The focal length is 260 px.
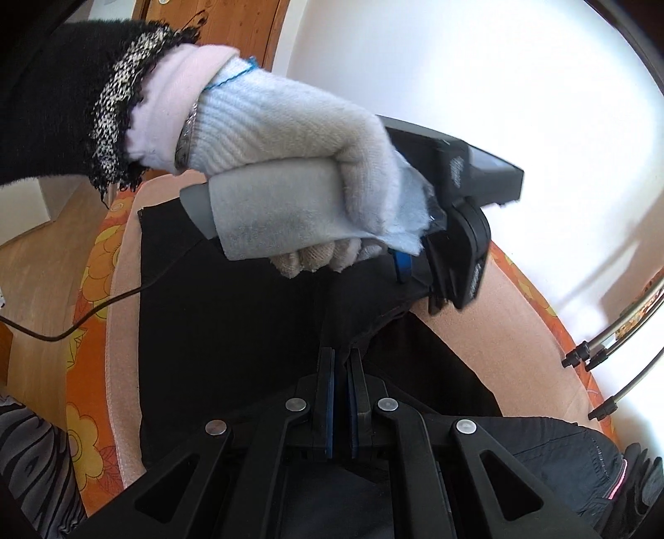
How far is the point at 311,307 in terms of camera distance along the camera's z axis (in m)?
0.21

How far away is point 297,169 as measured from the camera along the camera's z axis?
3.13 inches

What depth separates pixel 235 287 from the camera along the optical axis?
0.21m

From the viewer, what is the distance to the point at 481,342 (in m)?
0.25

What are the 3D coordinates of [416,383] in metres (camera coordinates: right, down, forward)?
(0.065, 0.075, 0.191)

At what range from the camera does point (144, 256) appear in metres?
0.20

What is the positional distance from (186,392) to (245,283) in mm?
105

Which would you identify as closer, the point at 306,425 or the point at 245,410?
the point at 306,425

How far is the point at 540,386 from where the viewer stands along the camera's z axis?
0.750ft

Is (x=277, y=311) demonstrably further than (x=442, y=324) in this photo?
No

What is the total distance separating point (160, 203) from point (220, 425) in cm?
32.9

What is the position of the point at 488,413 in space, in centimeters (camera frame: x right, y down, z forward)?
(13.5, 10.9, 18.1)

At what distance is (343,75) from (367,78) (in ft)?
0.52

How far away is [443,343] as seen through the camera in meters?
0.21

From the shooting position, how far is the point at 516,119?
0.996 feet

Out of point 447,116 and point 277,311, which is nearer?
point 277,311

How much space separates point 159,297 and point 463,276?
0.731 ft
